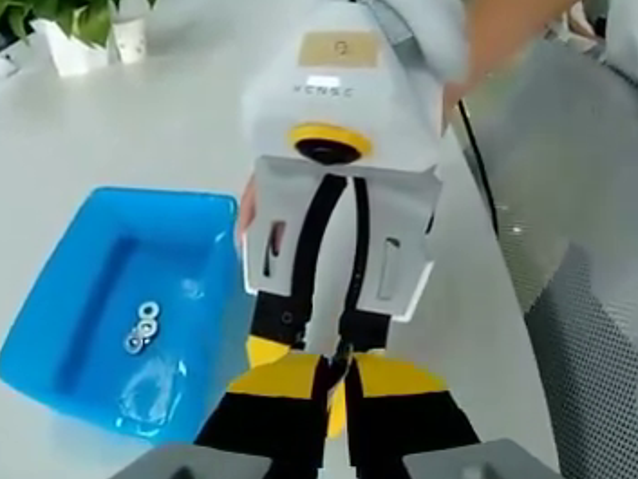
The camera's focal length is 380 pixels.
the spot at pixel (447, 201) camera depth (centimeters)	33.7
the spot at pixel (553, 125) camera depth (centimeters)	29.9
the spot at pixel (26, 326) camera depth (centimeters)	17.9
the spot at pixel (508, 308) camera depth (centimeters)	25.7
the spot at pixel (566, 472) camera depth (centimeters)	17.4
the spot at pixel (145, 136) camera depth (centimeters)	40.3
